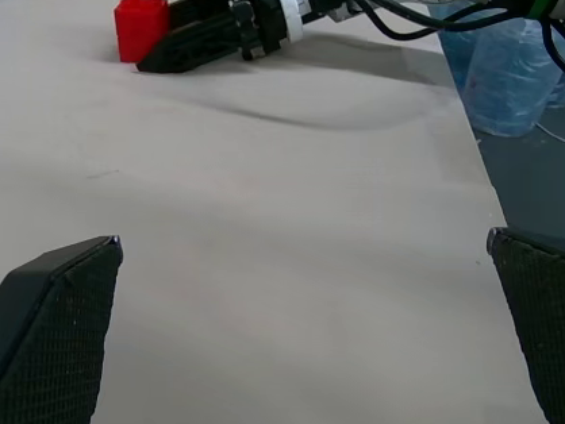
Find the distance between the surface at (62, 413) and the surface at (271, 174). [millimetres] Return JSON. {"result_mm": 220}
Find the distance between the surface at (506, 266) and the surface at (245, 165). [millimetres] Return JSON. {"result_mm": 204}
Find the distance between the surface at (165, 47) and the surface at (70, 74). [millimetres] Return JSON. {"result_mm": 70}
